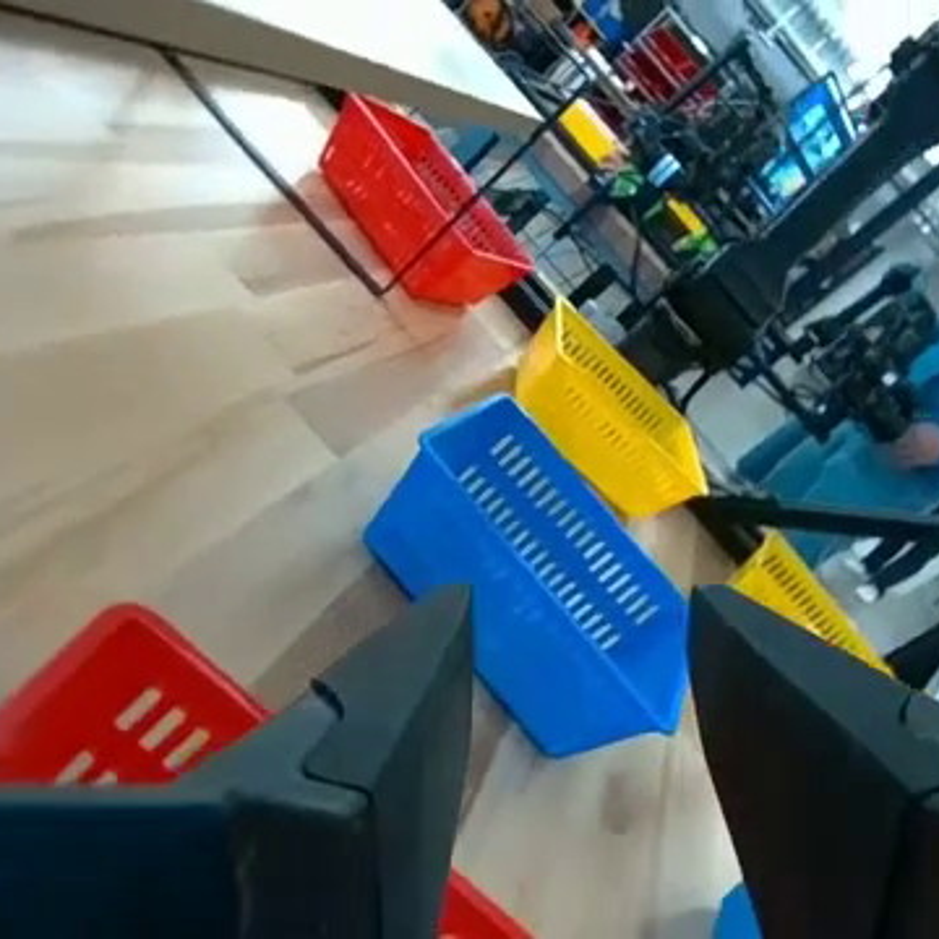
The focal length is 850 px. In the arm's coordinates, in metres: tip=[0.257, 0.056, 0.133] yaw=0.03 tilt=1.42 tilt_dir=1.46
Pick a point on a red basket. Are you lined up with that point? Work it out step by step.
Red basket: pixel (129, 708)
Going straight down, the gripper lands: below the picture
Offset right in the picture ~ -0.024 m
Offset up in the picture ~ 0.044 m
Picture right, in the arm's axes = (cos(yaw), sin(yaw)) = (cos(0.03), sin(0.03)) = (1.000, 0.030)
Picture up, in the arm's axes = (-sin(yaw), cos(yaw)) = (-0.030, 1.000)
Move = offset right * picture right + offset up * picture up = -0.024 * (1.000, 0.030) + 0.044 * (-0.030, 1.000) = (-0.025, 0.043) m
Goal = tip + move = (0.257, 0.056) + (-0.025, 0.043) = (0.232, 0.099) m
Distance to move = sqrt((-0.025)**2 + 0.043**2) = 0.050 m
Lined up (within 0.02 m)? 0.050 >= 0.02, so no
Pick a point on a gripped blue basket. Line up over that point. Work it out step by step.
Gripped blue basket: pixel (609, 682)
Going straight down, the gripper lands: below the picture
Offset right in the picture ~ 0.137 m
Offset up in the picture ~ 0.159 m
Picture right, in the arm's axes = (cos(yaw), sin(yaw)) = (cos(0.03), sin(0.03)) = (1.000, 0.030)
Picture up, in the arm's axes = (-sin(yaw), cos(yaw)) = (-0.030, 1.000)
Move = offset right * picture right + offset up * picture up = 0.137 * (1.000, 0.030) + 0.159 * (-0.030, 1.000) = (0.132, 0.163) m
Goal = tip + move = (0.257, 0.056) + (0.132, 0.163) = (0.389, 0.219) m
Distance to move = sqrt(0.132**2 + 0.163**2) = 0.210 m
Already lined up (within 0.02 m)? 0.210 >= 0.02, so no
